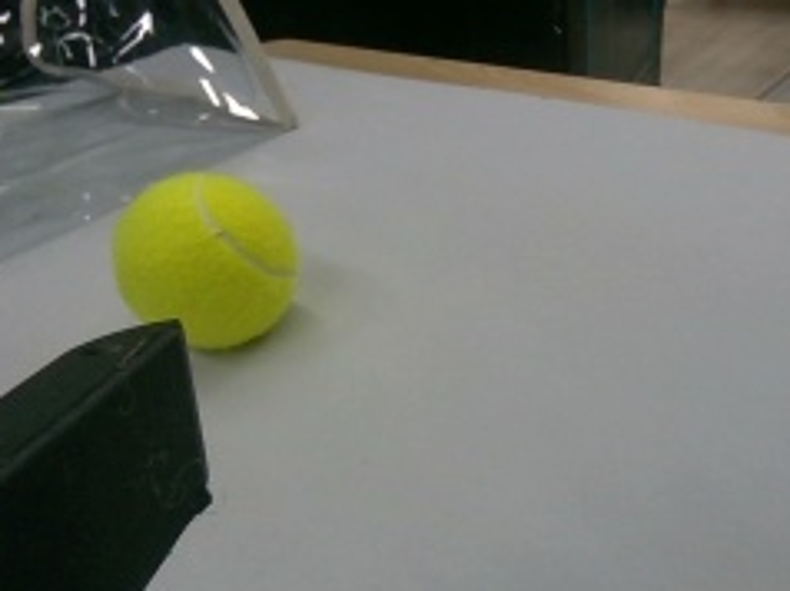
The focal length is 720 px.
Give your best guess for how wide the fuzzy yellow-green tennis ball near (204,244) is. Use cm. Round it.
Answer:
About 6cm
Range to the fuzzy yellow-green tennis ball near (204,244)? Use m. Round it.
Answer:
About 0.25m
